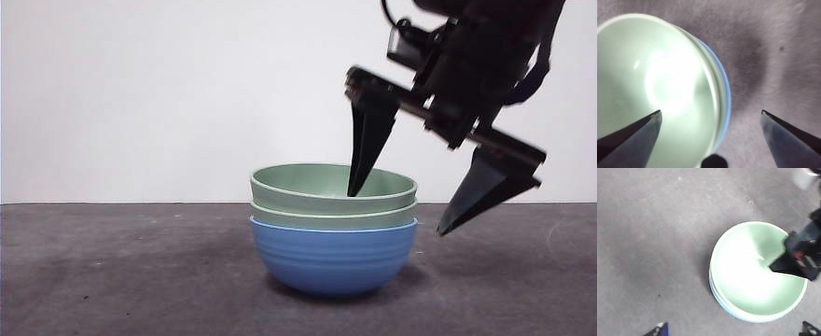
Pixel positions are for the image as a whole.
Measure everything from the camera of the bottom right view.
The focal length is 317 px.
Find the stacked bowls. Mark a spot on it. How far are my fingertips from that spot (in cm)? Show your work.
Where the fingertips would meet: pixel (734, 333), depth ≈ 13.3 cm
Stacked bowls: pixel (748, 275), depth ≈ 50.5 cm
Forward = object depth - fingertip depth = 50.5 - 13.3 = 37.2 cm
Right of the fingertips ≈ 2.2 cm
Down from the fingertips ≈ -1.7 cm
Distance = √(forward² + right² + down²) = √(37.2² + 2.2² + (-1.7)²) = 37.3 cm
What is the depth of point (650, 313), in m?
0.477
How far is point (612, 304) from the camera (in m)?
0.476
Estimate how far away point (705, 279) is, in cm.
50.7
